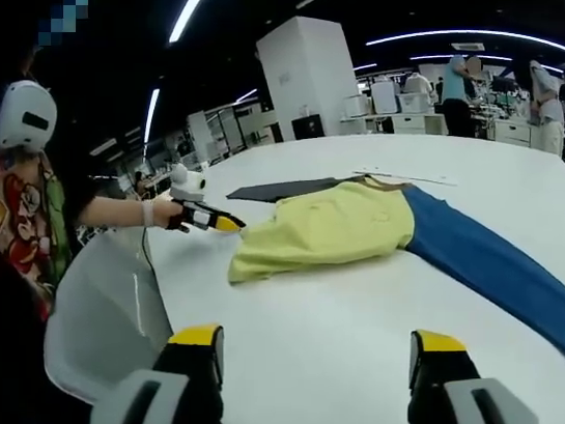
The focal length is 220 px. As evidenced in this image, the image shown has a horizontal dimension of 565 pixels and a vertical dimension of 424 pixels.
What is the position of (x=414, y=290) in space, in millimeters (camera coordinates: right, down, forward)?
(146, 88, 201)

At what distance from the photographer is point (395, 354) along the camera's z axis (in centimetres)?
14.7

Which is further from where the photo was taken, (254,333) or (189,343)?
(254,333)

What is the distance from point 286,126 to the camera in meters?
3.249

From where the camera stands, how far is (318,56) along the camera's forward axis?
2454mm

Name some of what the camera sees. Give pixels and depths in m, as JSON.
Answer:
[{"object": "collar", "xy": [376, 181], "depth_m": 0.488}]

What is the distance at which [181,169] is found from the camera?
17.06 inches

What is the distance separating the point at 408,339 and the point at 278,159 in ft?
3.467

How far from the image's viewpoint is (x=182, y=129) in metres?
5.332

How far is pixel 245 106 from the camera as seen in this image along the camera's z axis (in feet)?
18.735

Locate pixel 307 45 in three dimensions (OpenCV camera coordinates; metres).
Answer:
(0.235, -2.274, 2.317)

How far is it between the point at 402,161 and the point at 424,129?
1750mm

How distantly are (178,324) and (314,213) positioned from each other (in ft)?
1.051

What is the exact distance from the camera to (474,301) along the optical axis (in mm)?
150

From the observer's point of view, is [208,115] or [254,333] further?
[208,115]

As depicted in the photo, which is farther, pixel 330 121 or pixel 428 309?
pixel 330 121

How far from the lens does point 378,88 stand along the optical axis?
6.701 ft

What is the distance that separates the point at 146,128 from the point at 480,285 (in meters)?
6.477
